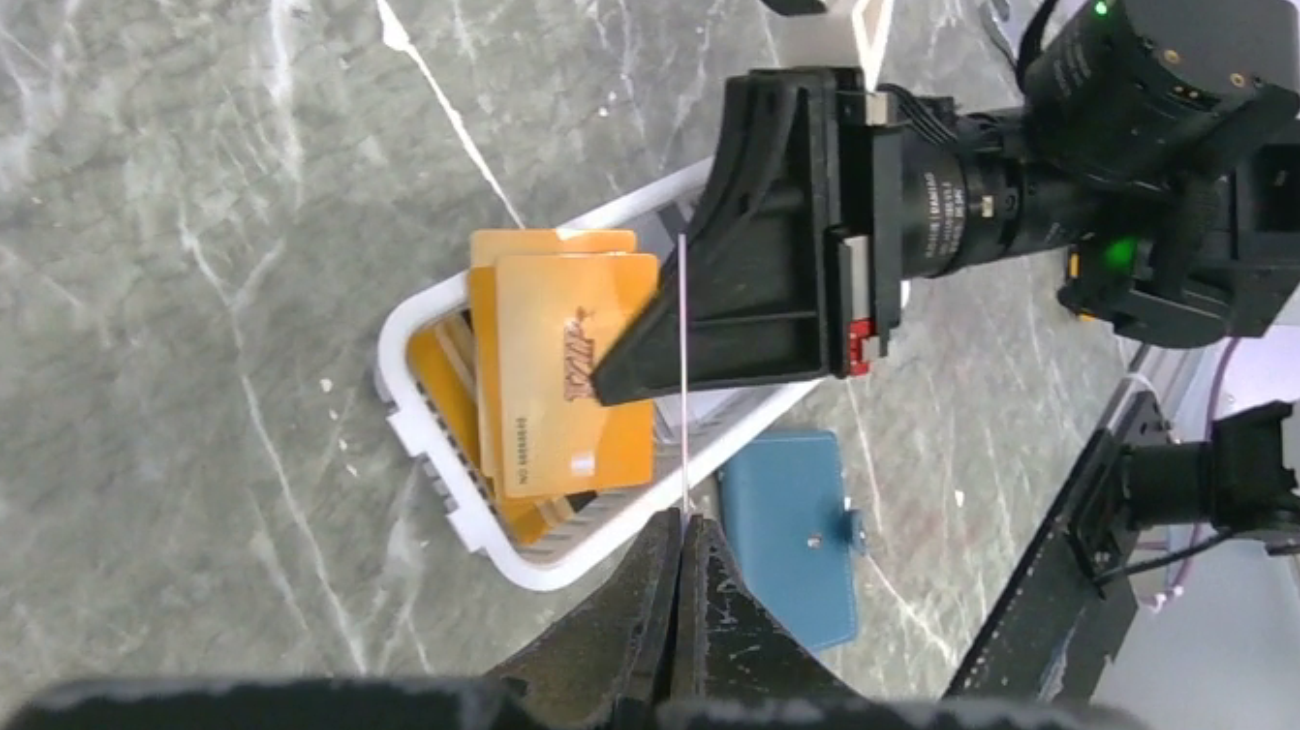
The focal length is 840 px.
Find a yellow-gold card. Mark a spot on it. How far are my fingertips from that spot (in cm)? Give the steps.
Where the fingertips would meet: pixel (689, 533), depth ≈ 14.9 cm
Yellow-gold card: pixel (574, 444), depth ≈ 29.9 cm
Forward = object depth − fingertip depth = 29.9 − 14.9 = 15.0 cm
Right of the fingertips ≈ -4.7 cm
Down from the fingertips ≈ -1.4 cm
Straight-line distance = √(forward² + right² + down²) = √(15.0² + (-4.7)² + (-1.4)²) = 15.8 cm
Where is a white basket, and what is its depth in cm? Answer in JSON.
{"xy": [547, 564], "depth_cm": 28.1}
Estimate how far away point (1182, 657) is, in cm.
70.9
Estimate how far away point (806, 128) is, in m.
0.263
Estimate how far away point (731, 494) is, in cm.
37.8
